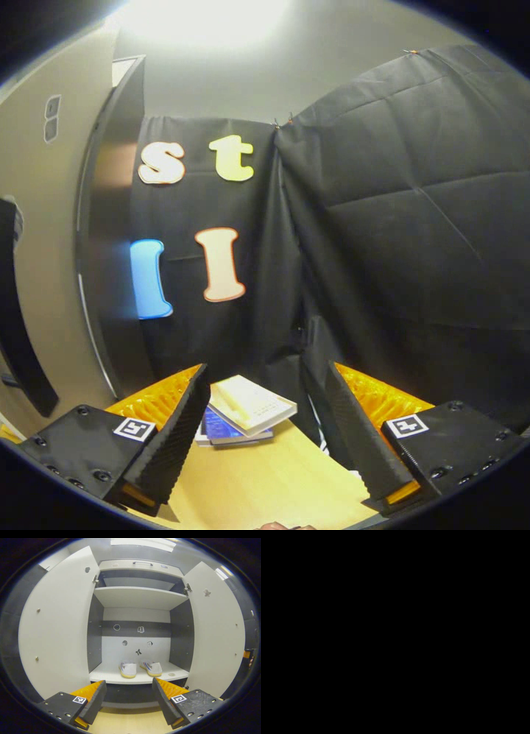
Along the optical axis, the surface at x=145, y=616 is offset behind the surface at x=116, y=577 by 19.4 cm.
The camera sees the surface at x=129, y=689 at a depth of 53.5 cm.
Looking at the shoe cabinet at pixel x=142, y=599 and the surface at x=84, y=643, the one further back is the shoe cabinet at pixel x=142, y=599.
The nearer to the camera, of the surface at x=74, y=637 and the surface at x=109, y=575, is the surface at x=74, y=637.
